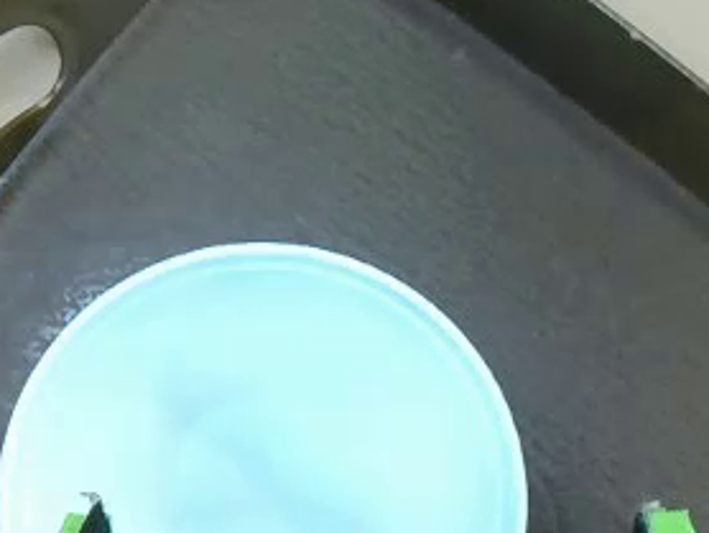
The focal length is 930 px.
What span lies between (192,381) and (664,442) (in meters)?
0.142

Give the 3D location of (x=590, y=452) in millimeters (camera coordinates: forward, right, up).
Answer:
(253, 67, -53)

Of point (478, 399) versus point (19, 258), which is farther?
point (19, 258)

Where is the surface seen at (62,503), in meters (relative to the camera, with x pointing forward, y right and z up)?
(0.184, -0.061, -0.050)

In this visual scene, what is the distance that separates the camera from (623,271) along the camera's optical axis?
26.4 cm

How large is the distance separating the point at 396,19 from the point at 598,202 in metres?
0.081

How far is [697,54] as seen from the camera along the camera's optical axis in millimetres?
282

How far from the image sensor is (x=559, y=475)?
0.251 m

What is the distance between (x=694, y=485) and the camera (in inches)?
10.05

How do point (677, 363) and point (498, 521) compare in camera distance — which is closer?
point (498, 521)

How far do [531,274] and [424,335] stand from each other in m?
0.075

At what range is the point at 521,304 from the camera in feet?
0.847

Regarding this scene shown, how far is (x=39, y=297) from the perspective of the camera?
24.3cm

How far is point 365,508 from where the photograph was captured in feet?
0.634

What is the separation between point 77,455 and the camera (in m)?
0.186

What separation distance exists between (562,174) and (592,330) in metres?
0.046

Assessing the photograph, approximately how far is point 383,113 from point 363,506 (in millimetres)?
118

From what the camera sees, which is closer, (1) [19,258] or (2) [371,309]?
(2) [371,309]

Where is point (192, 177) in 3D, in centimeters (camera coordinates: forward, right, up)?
(25.3, -4.5, 2.5)

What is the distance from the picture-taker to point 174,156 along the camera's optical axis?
0.832 ft

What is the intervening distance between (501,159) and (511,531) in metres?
0.115
